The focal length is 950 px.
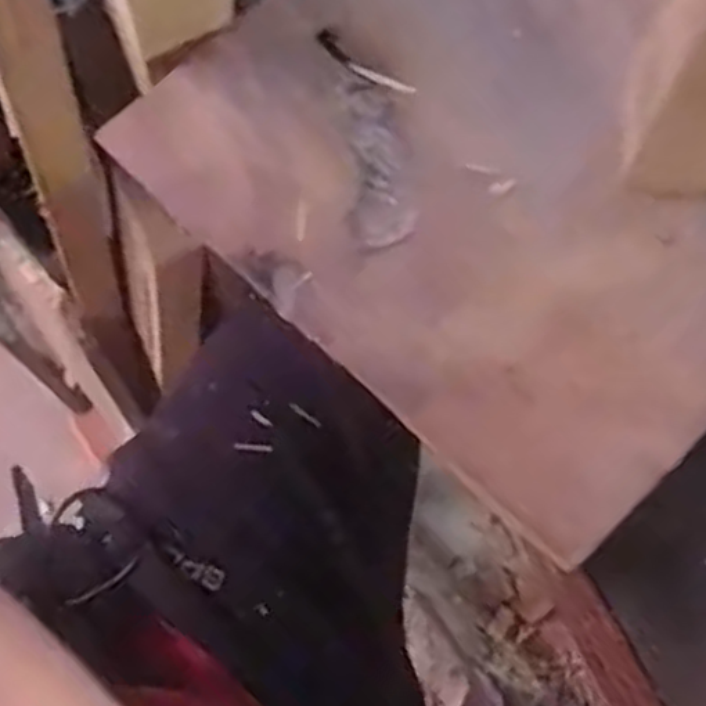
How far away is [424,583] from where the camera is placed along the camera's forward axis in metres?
1.04

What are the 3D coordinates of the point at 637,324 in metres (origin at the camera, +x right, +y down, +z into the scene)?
(0.101, -0.010, 0.328)

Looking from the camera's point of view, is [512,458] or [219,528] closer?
[512,458]

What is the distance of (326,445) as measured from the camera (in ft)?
1.75

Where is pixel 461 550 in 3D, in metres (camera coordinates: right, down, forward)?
(0.120, 0.216, 1.037)

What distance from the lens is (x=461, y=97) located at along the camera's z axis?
0.35m

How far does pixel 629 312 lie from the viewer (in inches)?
12.97

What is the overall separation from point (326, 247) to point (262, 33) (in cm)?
8.7

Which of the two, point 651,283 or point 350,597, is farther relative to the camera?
point 350,597

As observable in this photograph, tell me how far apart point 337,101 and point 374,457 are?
0.23 meters

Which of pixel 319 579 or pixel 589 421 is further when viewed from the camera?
pixel 319 579

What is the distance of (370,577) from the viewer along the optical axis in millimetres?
508

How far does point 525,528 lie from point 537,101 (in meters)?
0.15

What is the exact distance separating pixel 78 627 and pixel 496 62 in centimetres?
34.1

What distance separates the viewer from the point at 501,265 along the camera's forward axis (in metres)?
0.34

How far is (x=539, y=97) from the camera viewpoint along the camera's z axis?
0.34 m

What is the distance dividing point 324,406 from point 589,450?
235 mm

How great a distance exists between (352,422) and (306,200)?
20.8cm

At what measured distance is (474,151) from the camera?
345 millimetres

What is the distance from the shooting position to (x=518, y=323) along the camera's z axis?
0.33 meters

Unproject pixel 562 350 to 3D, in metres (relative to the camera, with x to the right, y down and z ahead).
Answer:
(0.074, -0.001, 0.330)
